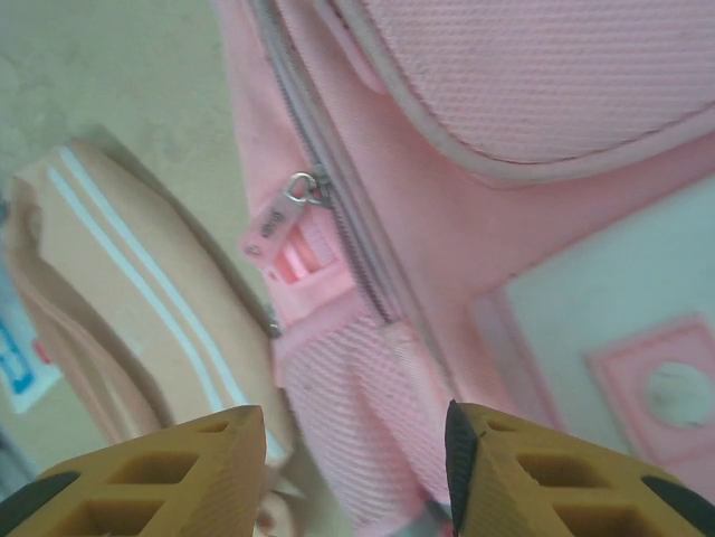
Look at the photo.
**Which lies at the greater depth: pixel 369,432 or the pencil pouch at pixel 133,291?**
the pencil pouch at pixel 133,291

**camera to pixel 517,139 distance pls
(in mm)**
107 mm

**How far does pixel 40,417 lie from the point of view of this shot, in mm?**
294 mm

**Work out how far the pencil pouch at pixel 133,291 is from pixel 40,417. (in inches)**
5.8 in

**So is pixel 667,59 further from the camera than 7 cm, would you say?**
yep

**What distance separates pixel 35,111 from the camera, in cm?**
26.7 cm

